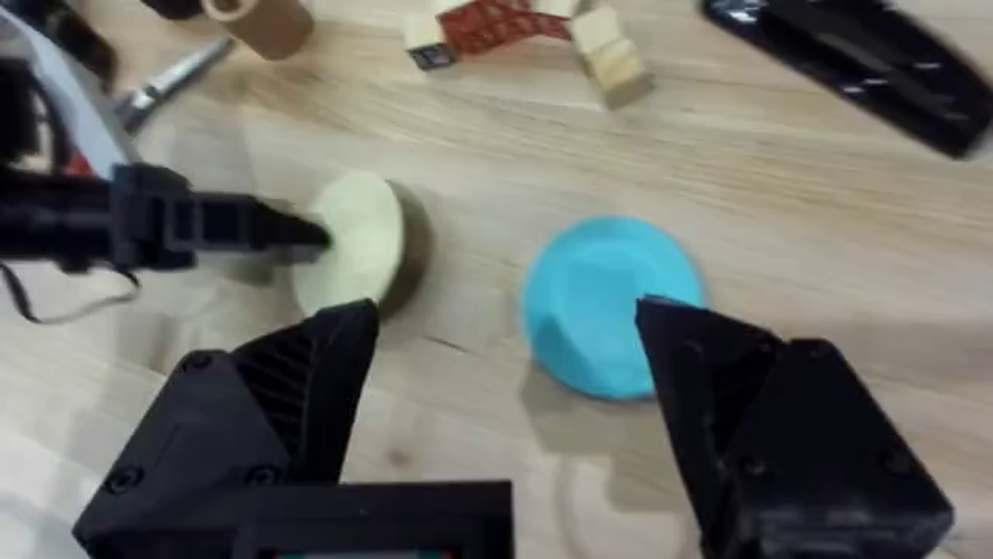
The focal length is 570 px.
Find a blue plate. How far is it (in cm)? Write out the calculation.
Location: (598, 303)
Edge pixels: (561, 383), (652, 226)
Size in pixels = sqrt((652 - 561)^2 + (383 - 226)^2) = 181 px
Physical size: about 11.6 cm
Depth = focal length * physical size / size in pixels = 570 * 11.6 / 181 = 36.5 cm
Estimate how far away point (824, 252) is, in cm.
33.8
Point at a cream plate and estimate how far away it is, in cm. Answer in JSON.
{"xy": [360, 241], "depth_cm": 41.4}
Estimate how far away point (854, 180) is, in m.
0.341
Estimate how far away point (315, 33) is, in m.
0.484
